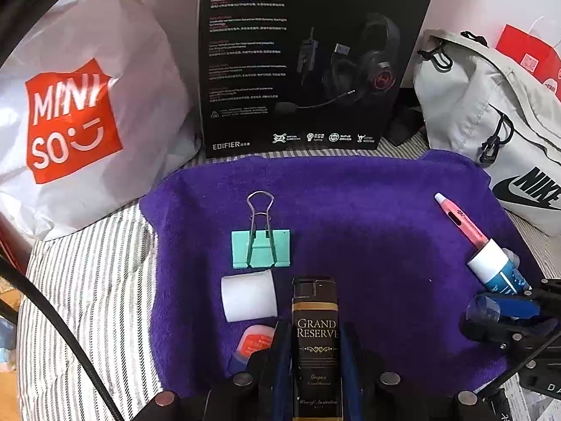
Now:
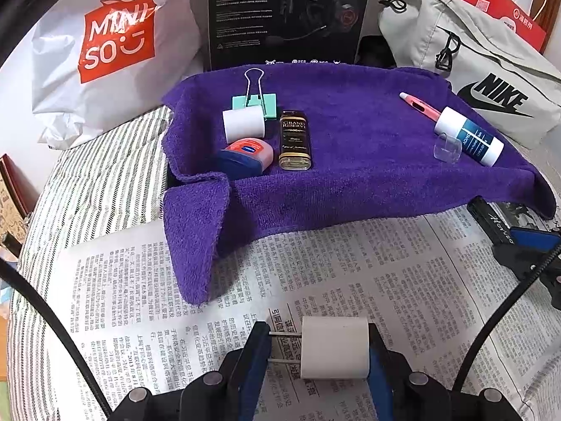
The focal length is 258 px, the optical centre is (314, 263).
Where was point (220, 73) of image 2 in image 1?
[215, 168]
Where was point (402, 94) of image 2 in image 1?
[437, 196]
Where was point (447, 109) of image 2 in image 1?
[489, 243]
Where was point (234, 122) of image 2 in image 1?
[239, 305]
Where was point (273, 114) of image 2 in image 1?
[286, 261]
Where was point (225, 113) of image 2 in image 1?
[224, 290]
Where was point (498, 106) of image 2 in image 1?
[533, 201]
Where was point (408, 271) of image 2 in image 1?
out of view
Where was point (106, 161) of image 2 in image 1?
[85, 290]
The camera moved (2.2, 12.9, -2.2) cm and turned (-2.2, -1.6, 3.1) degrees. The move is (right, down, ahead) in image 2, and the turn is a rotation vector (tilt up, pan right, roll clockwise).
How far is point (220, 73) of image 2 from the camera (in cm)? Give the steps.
In image 1: (215, 168)
Lens distortion: too large to triangulate
Estimated depth ≈ 21.0 cm
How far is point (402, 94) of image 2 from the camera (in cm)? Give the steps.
In image 1: (437, 196)
Lens distortion: too large to triangulate
Estimated depth ≈ 27.0 cm
